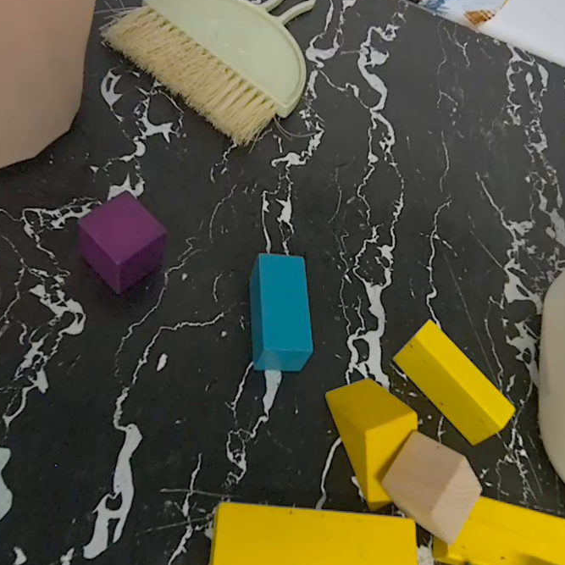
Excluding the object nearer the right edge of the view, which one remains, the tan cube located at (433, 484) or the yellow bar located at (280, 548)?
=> The yellow bar
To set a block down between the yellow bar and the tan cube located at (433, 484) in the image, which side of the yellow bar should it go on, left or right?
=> Right
